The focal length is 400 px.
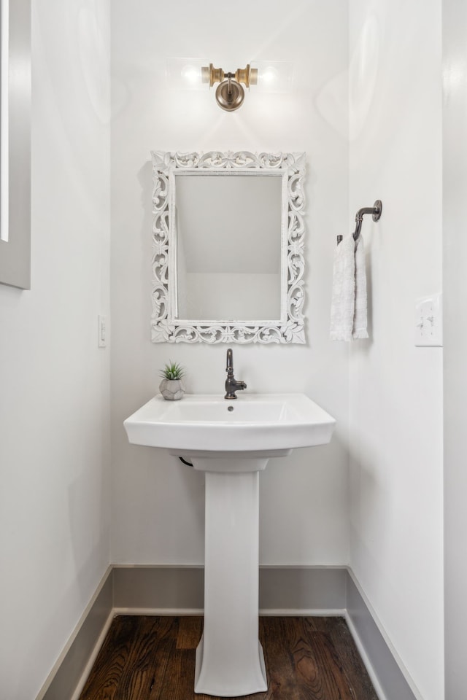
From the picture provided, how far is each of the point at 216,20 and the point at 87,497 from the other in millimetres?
1927

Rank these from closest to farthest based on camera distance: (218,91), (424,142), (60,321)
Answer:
(424,142) < (60,321) < (218,91)

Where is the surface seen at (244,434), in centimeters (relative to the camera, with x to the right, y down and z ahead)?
(3, 22, 103)

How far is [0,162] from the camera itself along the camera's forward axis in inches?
32.2

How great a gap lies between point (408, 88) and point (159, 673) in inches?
74.8

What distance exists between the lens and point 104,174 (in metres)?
1.58

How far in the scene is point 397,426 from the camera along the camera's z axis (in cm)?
115

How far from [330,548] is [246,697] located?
60cm

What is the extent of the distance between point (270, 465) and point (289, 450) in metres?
0.52

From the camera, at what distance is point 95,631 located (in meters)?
1.37

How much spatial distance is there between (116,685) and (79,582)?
33cm

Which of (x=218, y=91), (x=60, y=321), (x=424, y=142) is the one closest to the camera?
(x=424, y=142)

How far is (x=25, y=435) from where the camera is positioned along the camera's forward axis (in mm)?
945

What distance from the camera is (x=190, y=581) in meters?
1.60

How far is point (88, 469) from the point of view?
1384 millimetres

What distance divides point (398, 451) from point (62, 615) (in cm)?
106

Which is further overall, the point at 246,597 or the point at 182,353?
the point at 182,353

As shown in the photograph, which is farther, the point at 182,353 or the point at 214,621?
the point at 182,353

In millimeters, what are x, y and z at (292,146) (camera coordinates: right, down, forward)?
(244, -836, 1634)

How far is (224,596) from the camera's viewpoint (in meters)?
1.23

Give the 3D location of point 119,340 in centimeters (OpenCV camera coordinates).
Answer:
(-47, -4, 163)

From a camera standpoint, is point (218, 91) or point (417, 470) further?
point (218, 91)

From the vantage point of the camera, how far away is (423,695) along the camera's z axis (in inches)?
37.2
